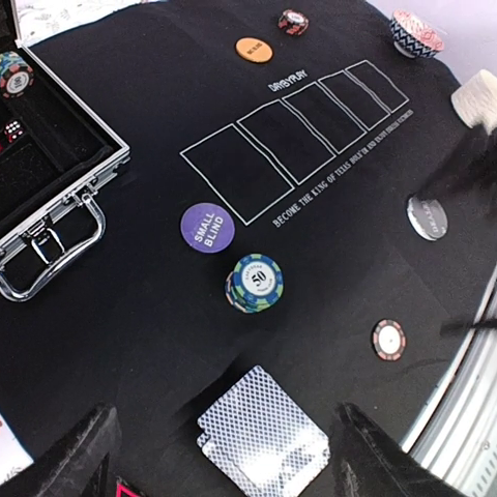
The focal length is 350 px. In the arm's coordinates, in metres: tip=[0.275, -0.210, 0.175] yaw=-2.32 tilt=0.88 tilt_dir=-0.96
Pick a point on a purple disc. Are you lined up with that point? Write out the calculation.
Purple disc: pixel (207, 225)
Going straight down, the gripper lands at: (170, 400)
Gap right in the image ≈ 0.025 m
Gap up in the image ≈ 0.146 m
Image right, in the arm's axes = (cos(yaw), sin(yaw)) = (cos(-2.32), sin(-2.32)) = (-0.681, -0.732)
Image up, in the arm's axes = (-sin(yaw), cos(yaw)) = (0.732, -0.681)
Move = gap right × image right + gap up × image up = 0.025 × (-0.681, -0.732) + 0.146 × (0.732, -0.681) = (0.090, -0.118) m
Goal = tip + move = (0.275, -0.210) + (0.090, -0.118) = (0.365, -0.328) m
Length of the move = √(0.090² + (-0.118)²) = 0.148 m
Lined up (within 0.02 m)? 0.148 ≥ 0.02, so no
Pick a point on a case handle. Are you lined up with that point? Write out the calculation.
Case handle: pixel (55, 266)
Going straight down, the gripper lands at: (170, 400)
Gap right in the image ≈ -0.097 m
Gap up in the image ≈ 0.095 m
Image right, in the arm's axes = (cos(yaw), sin(yaw)) = (cos(-2.32), sin(-2.32)) = (-0.681, -0.732)
Image up, in the arm's axes = (-sin(yaw), cos(yaw)) = (0.732, -0.681)
Move = gap right × image right + gap up × image up = -0.097 × (-0.681, -0.732) + 0.095 × (0.732, -0.681) = (0.136, 0.006) m
Goal = tip + move = (0.275, -0.210) + (0.136, 0.006) = (0.411, -0.204) m
Length of the move = √(0.136² + 0.006²) = 0.136 m
Lined up (within 0.02 m)? 0.136 ≥ 0.02, so no
